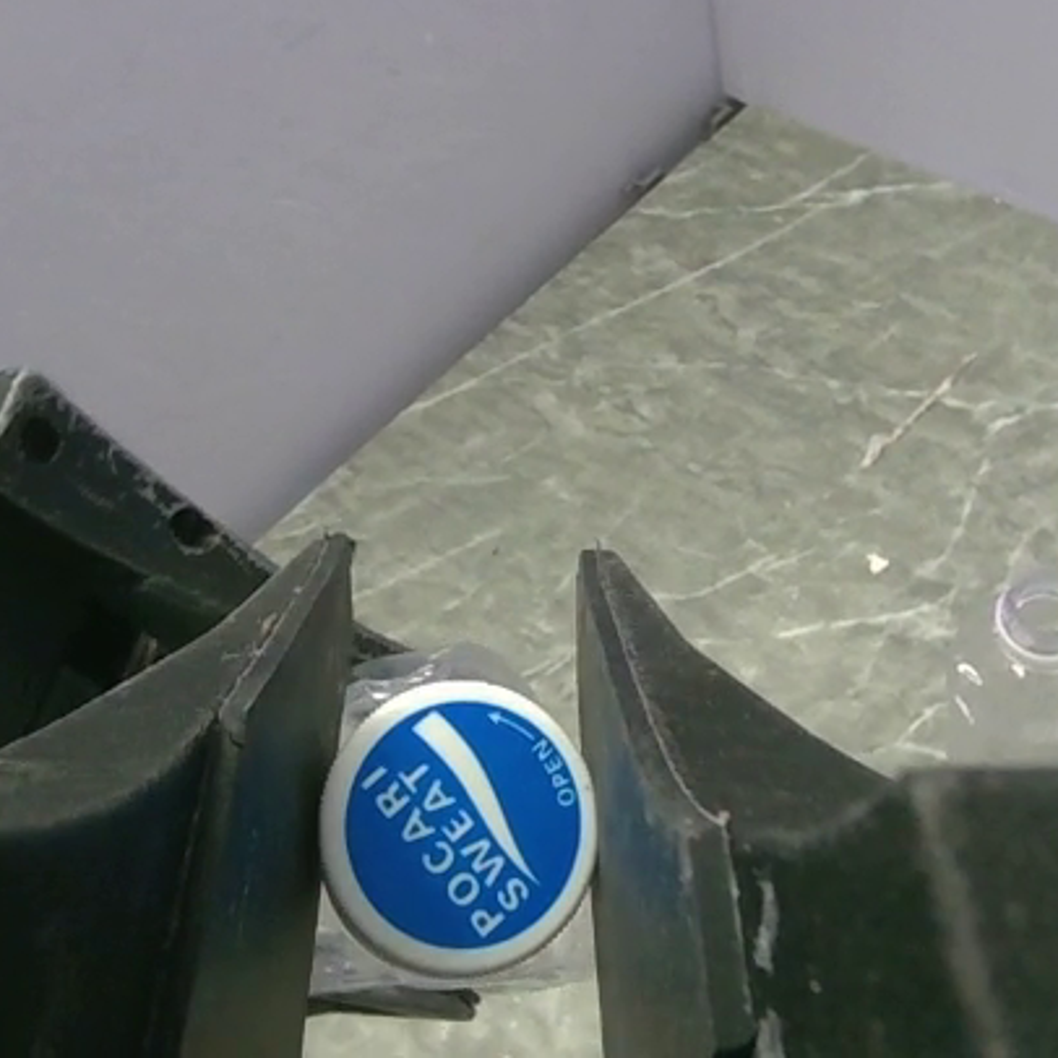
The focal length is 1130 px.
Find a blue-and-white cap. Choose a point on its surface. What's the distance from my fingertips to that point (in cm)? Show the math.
Where the fingertips would meet: pixel (464, 569), depth: about 14.9 cm
Blue-and-white cap: pixel (459, 790), depth: about 11.4 cm
Ahead = object depth - fingertip depth = 11.4 - 14.9 = -3.5 cm
Right of the fingertips: about 0.1 cm
Down from the fingertips: about 1.8 cm
Straight-line distance = sqrt(ahead^2 + right^2 + down^2) = sqrt((-3.5)^2 + 0.1^2 + 1.8^2) = 3.9 cm
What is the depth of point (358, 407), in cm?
80.0
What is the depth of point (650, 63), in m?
0.838
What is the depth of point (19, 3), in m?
0.537
